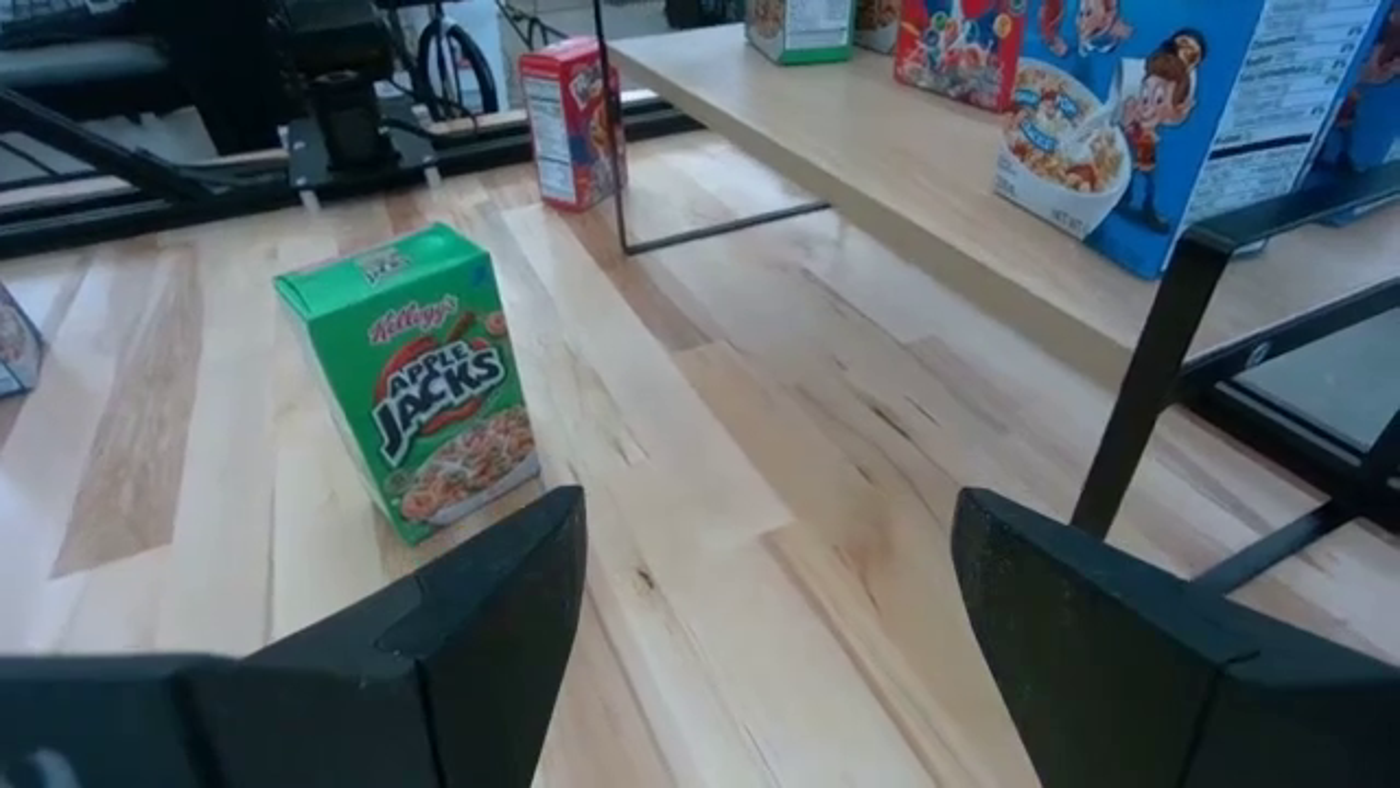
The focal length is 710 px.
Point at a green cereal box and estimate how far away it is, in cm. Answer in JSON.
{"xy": [397, 307], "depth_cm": 26.3}
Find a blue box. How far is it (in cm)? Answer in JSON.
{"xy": [1204, 79], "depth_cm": 16.6}
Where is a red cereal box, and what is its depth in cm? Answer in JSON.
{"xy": [959, 40], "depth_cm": 31.6}
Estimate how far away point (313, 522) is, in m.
0.332
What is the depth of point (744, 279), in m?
0.504
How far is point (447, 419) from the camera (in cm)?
30.0
